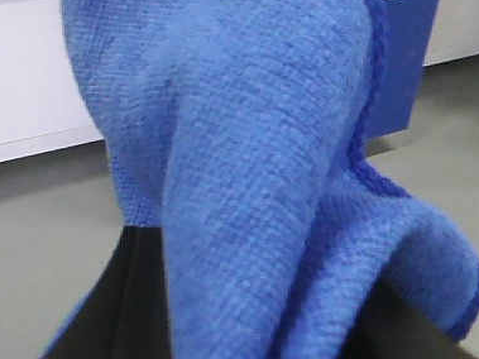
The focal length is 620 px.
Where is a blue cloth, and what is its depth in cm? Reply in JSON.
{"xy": [243, 152], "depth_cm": 8.9}
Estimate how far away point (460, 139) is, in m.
1.87
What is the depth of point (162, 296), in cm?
9.3
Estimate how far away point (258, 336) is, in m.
0.08
